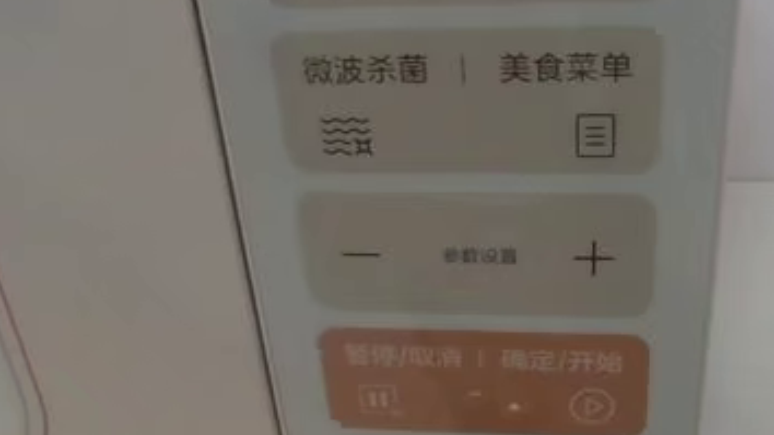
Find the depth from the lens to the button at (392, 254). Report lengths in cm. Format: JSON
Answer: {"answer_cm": 14.1}
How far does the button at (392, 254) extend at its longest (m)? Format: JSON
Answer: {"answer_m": 0.057}
